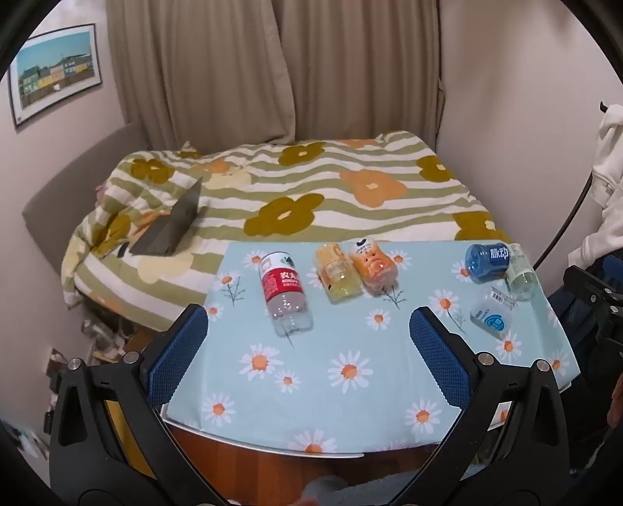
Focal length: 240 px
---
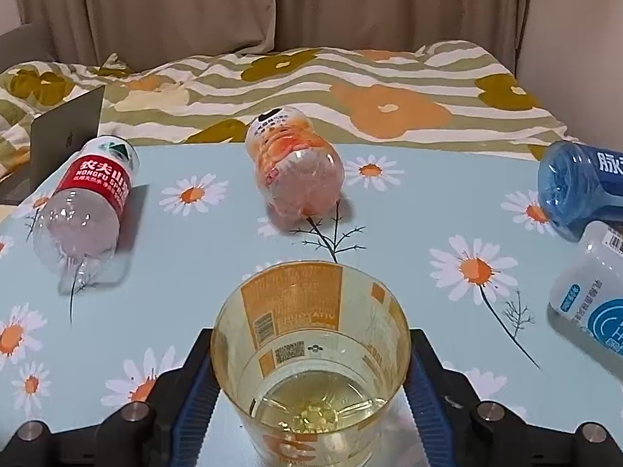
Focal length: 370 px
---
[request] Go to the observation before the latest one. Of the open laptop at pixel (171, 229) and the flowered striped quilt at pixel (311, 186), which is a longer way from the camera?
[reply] The flowered striped quilt
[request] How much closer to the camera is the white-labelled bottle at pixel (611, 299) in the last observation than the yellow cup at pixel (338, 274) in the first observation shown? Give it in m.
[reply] 0.229 m
